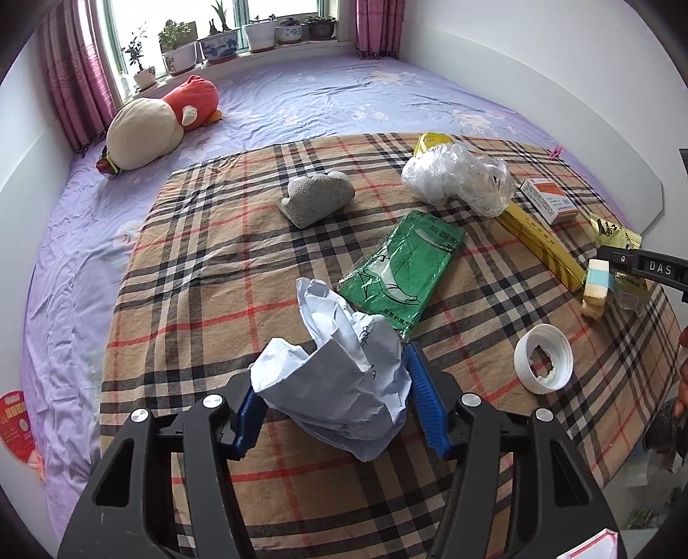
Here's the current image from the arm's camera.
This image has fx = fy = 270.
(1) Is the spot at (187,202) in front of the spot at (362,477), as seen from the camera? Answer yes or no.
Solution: No.
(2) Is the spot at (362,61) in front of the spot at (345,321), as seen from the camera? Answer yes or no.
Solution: No.
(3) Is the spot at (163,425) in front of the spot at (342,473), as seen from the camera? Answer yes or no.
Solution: Yes.
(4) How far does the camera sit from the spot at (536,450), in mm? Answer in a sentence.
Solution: Measured from the camera, the spot at (536,450) is 47 mm away.
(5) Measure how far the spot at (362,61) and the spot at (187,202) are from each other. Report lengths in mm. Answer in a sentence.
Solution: The actual distance between the spot at (362,61) and the spot at (187,202) is close to 1672 mm.
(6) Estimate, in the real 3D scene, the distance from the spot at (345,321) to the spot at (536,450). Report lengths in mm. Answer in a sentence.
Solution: The spot at (345,321) and the spot at (536,450) sit about 81 mm from each other.
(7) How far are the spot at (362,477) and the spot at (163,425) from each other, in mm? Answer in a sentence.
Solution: The direct distance between the spot at (362,477) and the spot at (163,425) works out to 82 mm.
